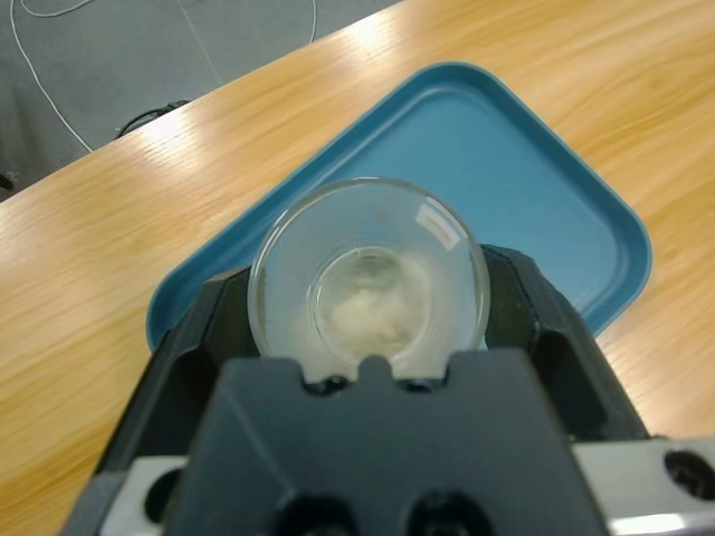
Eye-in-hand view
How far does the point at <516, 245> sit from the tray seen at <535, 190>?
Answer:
~0.033 metres
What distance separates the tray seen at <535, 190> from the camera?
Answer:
~0.182 metres
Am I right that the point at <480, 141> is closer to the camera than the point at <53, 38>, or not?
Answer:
Yes
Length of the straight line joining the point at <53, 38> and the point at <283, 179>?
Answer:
~1.408 metres
